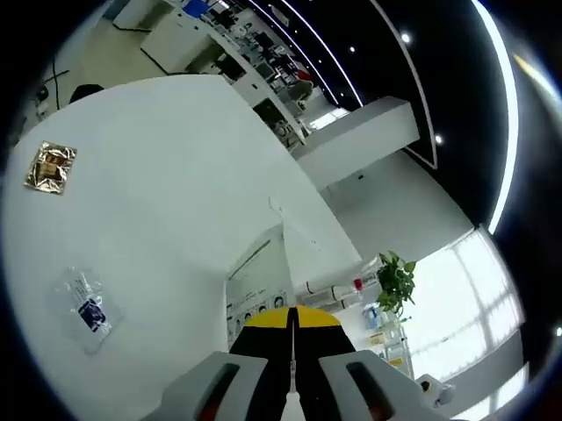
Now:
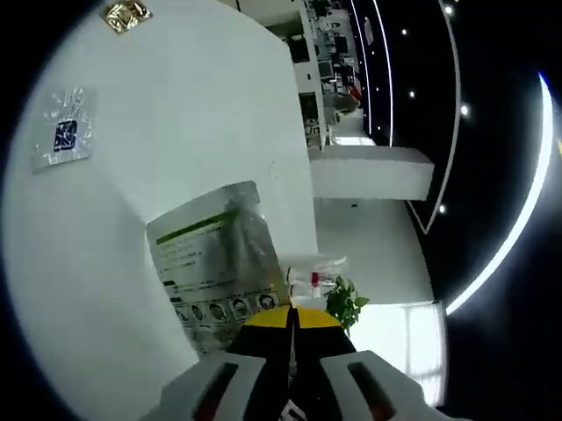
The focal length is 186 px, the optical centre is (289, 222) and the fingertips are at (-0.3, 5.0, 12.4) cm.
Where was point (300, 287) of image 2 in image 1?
[349, 299]
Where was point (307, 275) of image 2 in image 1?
[351, 287]
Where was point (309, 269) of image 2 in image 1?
[351, 280]
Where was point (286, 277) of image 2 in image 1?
[332, 296]
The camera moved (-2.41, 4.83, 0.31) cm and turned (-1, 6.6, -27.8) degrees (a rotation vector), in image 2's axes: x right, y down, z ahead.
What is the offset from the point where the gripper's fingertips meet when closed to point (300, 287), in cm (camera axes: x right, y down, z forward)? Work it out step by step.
Same point in image 1: (349, 299)
Lens distortion: too large to triangulate
Estimated depth ≈ 34.4 cm
Right of the camera ≈ 2.3 cm
Down from the camera ≈ 12.6 cm
From the fingertips = (right, down, depth) - fingertips = (2.3, 12.6, 34.4) - (-0.3, 5.0, 12.4) = (2.6, 7.6, 22.0) cm
Between the fingers? no
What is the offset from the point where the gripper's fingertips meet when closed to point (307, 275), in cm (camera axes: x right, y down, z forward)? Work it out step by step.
Same point in image 1: (351, 287)
Lens distortion: too large to triangulate
Estimated depth ≈ 32.3 cm
Right of the camera ≈ 3.4 cm
Down from the camera ≈ 9.6 cm
From the fingertips = (right, down, depth) - fingertips = (3.4, 9.6, 32.3) - (-0.3, 5.0, 12.4) = (3.7, 4.6, 19.9) cm
Between the fingers? no
